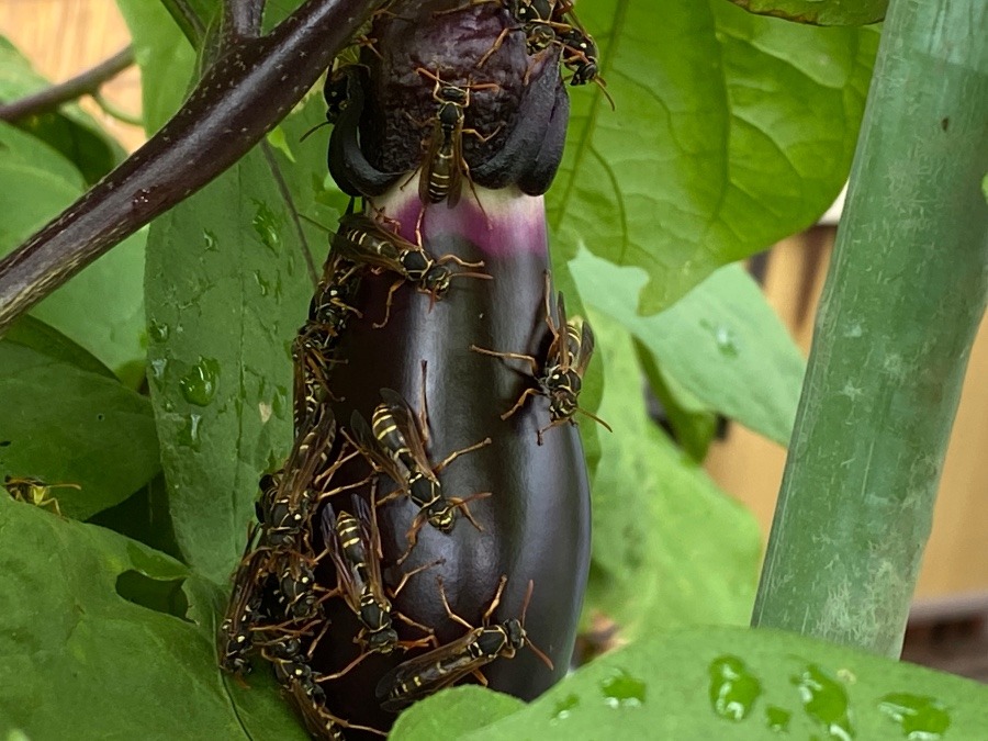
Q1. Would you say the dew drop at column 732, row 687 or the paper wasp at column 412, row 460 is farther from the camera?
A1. paper wasp

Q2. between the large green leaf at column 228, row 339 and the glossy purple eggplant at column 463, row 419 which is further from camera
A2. large green leaf

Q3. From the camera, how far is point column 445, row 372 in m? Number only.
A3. 0.278

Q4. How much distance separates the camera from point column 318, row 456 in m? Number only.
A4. 0.282

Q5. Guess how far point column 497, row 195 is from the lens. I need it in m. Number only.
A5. 0.284

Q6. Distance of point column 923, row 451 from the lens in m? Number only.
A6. 0.268

